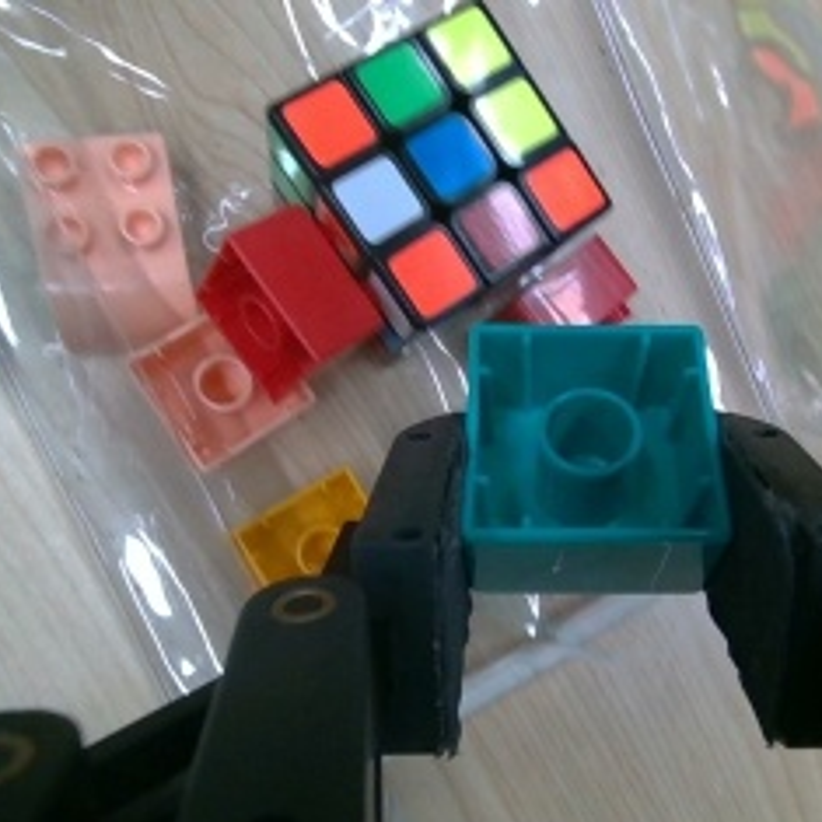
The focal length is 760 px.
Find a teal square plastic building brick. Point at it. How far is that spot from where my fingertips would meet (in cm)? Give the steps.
Where the fingertips would meet: pixel (583, 465), depth ≈ 11.2 cm
Teal square plastic building brick: pixel (592, 498), depth ≈ 9.2 cm
Forward = object depth − fingertip depth = 9.2 − 11.2 = -2.0 cm
Right of the fingertips ≈ 0.0 cm
Down from the fingertips ≈ 0.3 cm
Distance = √(forward² + right² + down²) = √((-2.0)² + 0.0² + 0.3²) = 2.0 cm
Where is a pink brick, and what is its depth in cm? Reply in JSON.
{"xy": [99, 190], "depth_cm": 17.6}
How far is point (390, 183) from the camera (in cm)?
15.8
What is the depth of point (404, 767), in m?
0.211
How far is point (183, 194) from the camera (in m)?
0.200
